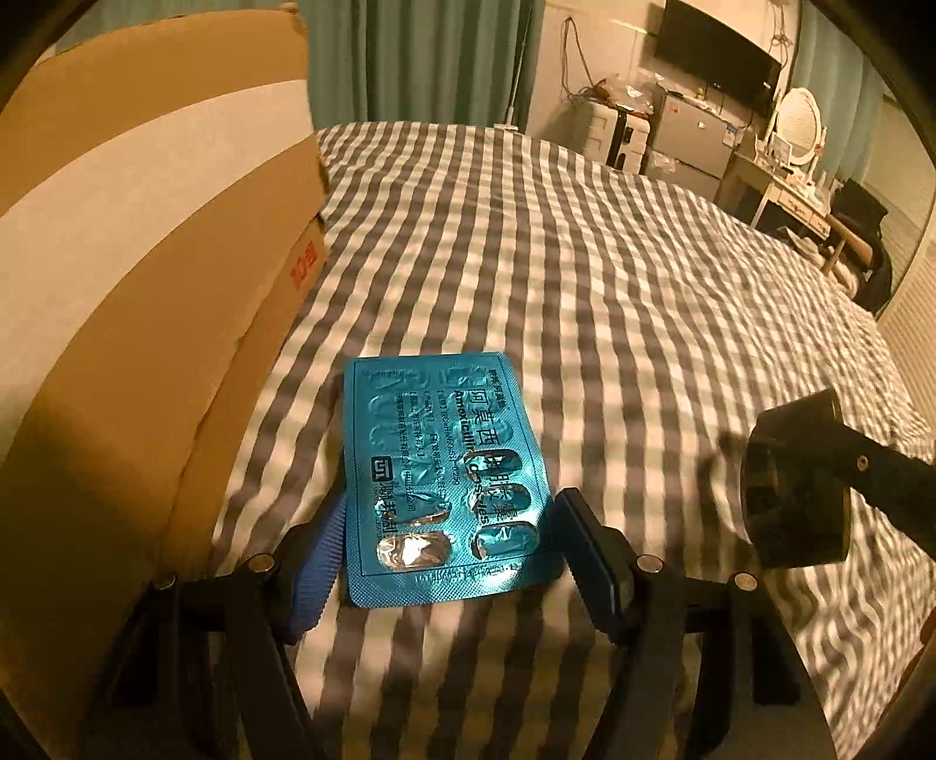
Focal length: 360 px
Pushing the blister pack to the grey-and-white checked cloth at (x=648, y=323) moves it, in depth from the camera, farther
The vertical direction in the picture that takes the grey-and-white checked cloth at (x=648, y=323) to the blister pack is down.
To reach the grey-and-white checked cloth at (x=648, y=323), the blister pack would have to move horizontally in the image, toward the right.
